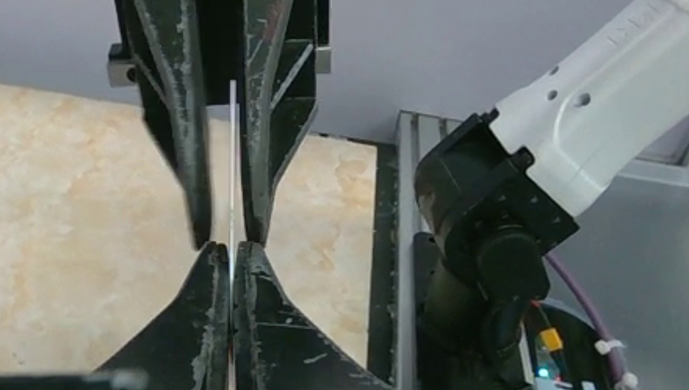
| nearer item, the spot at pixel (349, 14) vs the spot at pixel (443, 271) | the spot at pixel (443, 271) |
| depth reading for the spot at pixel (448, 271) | 430mm |
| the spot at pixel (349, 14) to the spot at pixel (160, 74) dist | 542mm |
